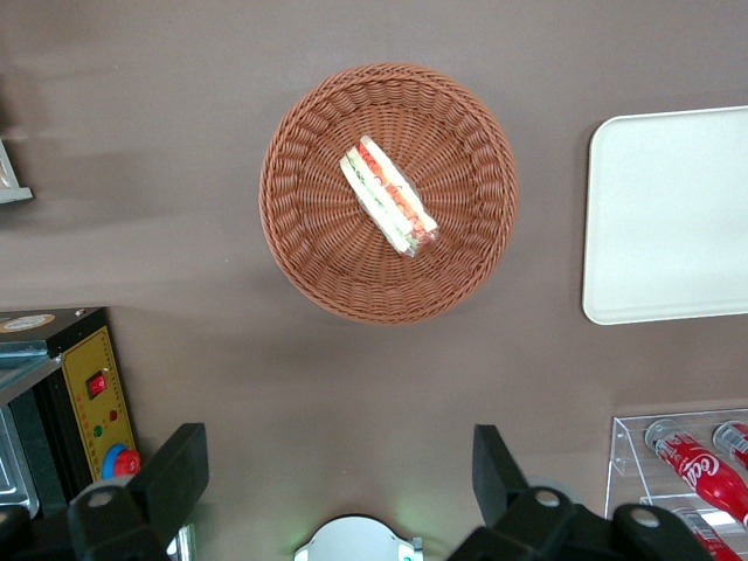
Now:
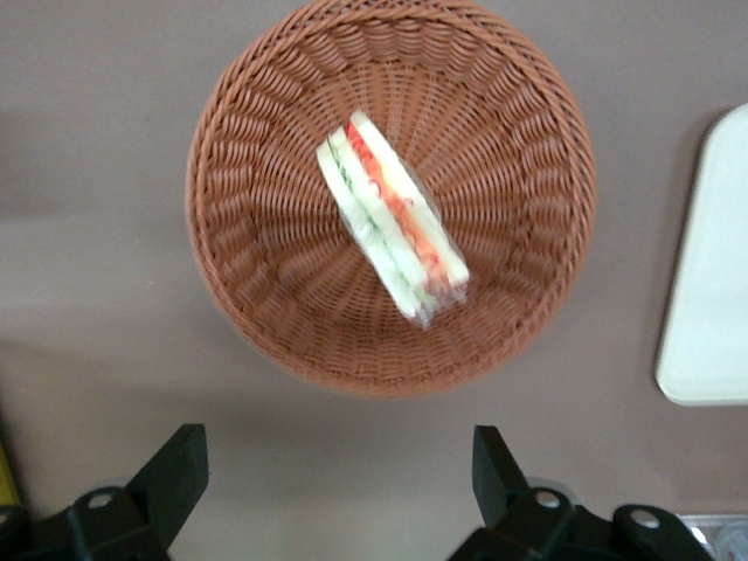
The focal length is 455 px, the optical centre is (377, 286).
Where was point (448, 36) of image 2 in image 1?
[417, 88]
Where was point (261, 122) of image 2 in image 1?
[303, 146]
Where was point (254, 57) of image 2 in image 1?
[301, 107]
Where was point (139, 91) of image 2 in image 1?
[223, 131]
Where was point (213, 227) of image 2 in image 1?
[275, 214]
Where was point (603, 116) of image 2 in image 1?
[523, 130]
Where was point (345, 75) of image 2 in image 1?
[355, 114]
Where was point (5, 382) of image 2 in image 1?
[123, 338]
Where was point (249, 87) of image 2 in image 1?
[298, 125]
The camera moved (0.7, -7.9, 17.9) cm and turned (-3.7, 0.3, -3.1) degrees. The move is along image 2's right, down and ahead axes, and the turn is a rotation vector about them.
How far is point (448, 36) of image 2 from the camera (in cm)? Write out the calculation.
Same point in image 1: (417, 88)
Lens distortion: small
Corrected for the turn = (417, 88) rotated by (3.7, -0.3, 3.1) degrees = (428, 55)
Shift in x = 428 - 448 = -20 px
Pixels from centre = 428 - 377 = 51 px
Depth = (focal length · move right - pixels from centre · move ahead) / shift = (455 · 0.7 - 51 · 17.9) / (-20) = (318.5 - 912.9) / (-20) = -594.4 / (-20) = 29.7 cm
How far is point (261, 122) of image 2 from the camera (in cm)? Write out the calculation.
Same point in image 1: (303, 146)
Lens distortion: small
Corrected for the turn = (303, 146) rotated by (3.7, -0.3, 3.1) degrees = (308, 109)
Shift in x = 308 - 261 = 47 px
Pixels from centre = 308 - 377 = -69 px
Depth = (focal length · move right - pixels from centre · move ahead) / shift = (455 · 0.7 - (-69) · 17.9) / 47 = (318.5 - (-1235.1)) / 47 = 1553.6 / 47 = 33.1 cm
